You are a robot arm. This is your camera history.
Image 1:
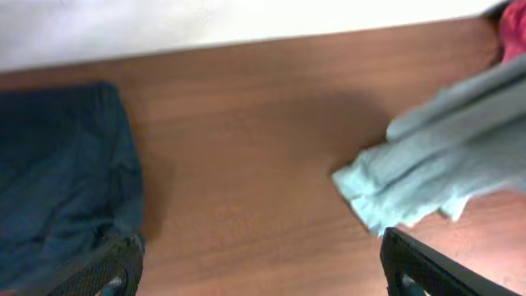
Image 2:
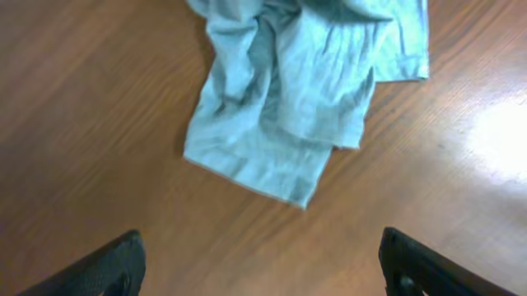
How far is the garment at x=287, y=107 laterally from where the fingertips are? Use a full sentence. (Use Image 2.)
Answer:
Centering the tool tip on the garment at x=287, y=107 calls for a sideways translation of 0.021 m to the right.
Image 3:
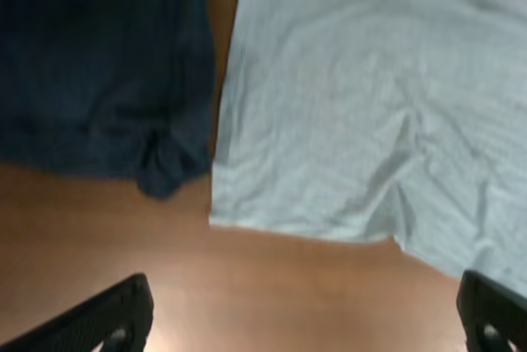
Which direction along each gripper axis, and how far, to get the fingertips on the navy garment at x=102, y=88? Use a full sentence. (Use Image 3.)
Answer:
Measured from the fingertips in the gripper frame, the navy garment at x=102, y=88 lies 0.205 m to the left, 0.013 m up and 0.249 m forward.
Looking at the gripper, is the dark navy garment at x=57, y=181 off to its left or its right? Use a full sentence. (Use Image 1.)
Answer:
Compared with the jaws, the dark navy garment at x=57, y=181 is off to the left.
